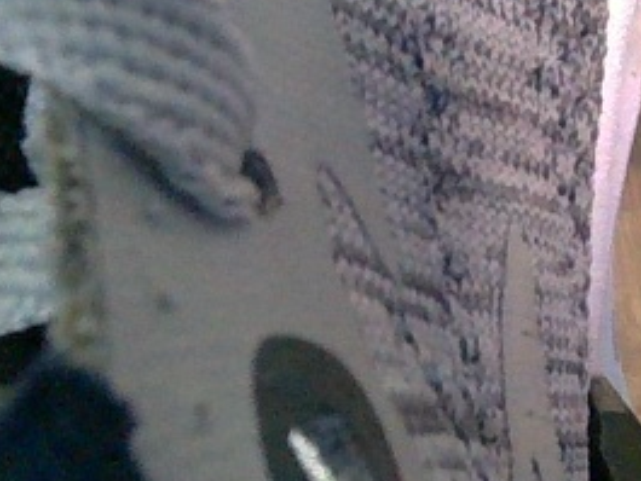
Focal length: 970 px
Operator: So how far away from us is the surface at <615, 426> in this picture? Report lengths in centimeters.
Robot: 8.0 cm.
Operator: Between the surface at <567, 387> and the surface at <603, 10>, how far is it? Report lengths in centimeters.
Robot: 3.5 cm.
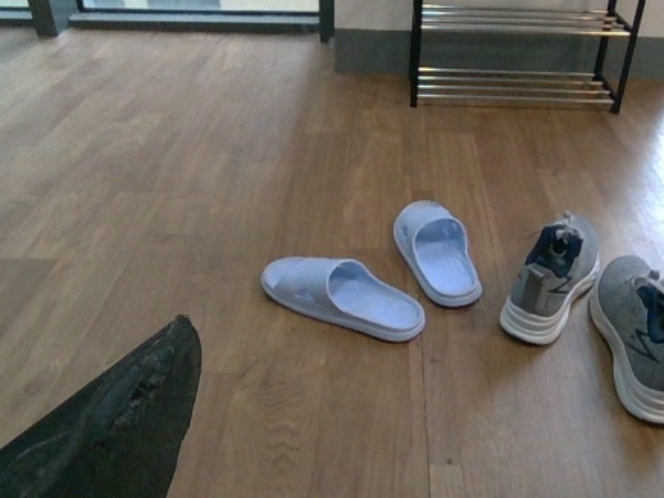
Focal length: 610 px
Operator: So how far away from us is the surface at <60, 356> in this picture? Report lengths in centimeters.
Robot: 79.5 cm.
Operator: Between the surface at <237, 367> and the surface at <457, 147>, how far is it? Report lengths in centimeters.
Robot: 69.6 cm.
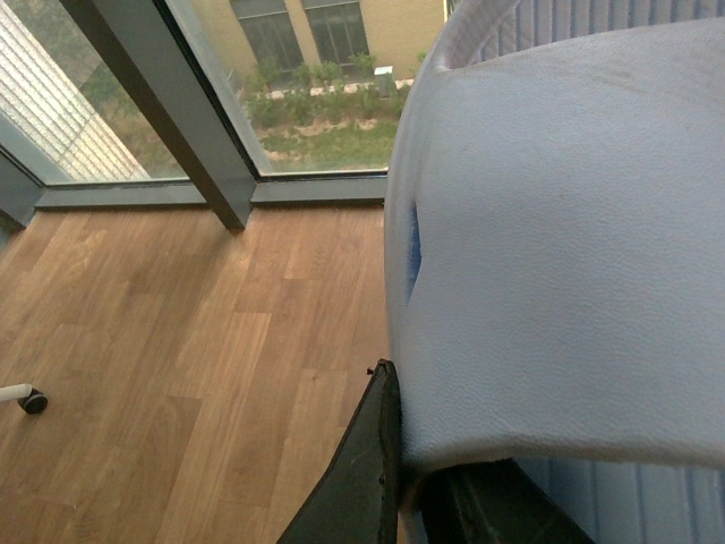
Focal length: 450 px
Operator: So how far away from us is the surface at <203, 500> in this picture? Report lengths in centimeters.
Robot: 84.1 cm.
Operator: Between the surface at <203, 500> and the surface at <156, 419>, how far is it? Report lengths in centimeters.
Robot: 21.2 cm.
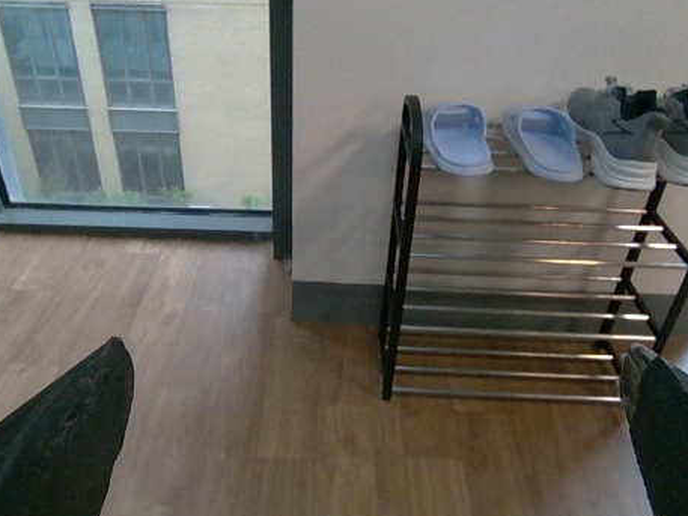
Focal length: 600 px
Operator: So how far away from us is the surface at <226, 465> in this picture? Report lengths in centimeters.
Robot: 101.4 cm.
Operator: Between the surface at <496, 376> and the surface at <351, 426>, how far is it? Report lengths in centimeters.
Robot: 28.9 cm.
